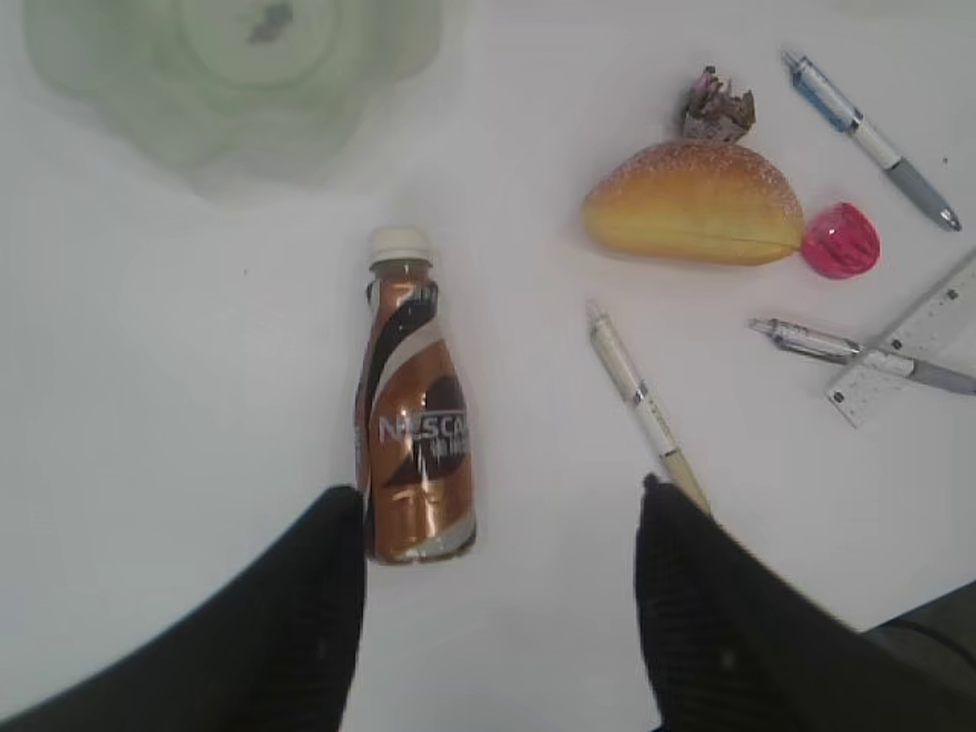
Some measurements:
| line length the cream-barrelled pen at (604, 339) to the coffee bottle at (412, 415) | 12.3 centimetres |
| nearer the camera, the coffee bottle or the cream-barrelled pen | The coffee bottle |
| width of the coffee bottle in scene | 5.2 centimetres |
